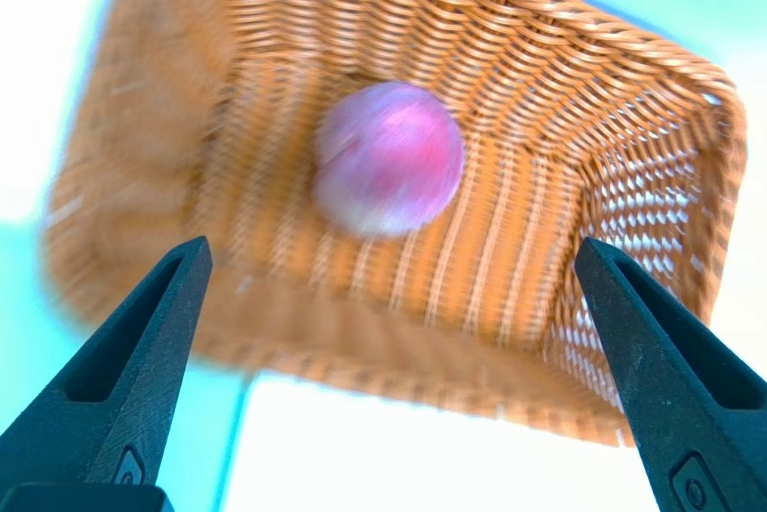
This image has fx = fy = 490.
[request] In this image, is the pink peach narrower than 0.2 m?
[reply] Yes.
